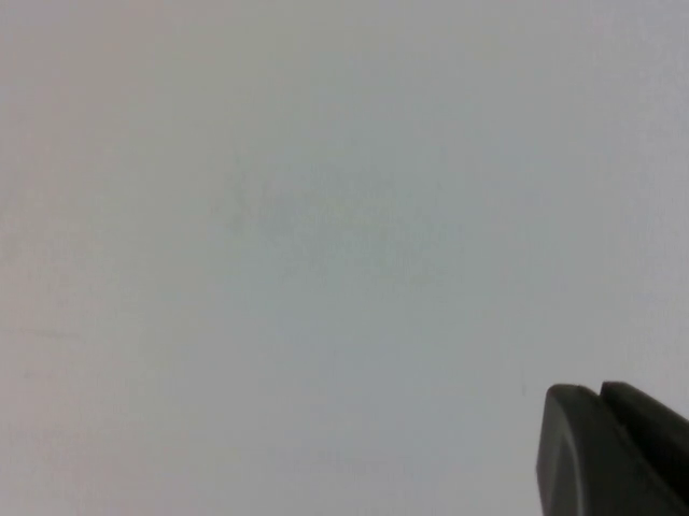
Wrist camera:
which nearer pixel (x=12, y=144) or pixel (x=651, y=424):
pixel (x=651, y=424)
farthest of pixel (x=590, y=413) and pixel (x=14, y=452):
pixel (x=14, y=452)
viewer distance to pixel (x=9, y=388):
424 mm
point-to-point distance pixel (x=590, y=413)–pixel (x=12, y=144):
411 mm
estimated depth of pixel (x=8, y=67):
410 mm
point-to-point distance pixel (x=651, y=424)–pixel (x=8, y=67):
430 mm
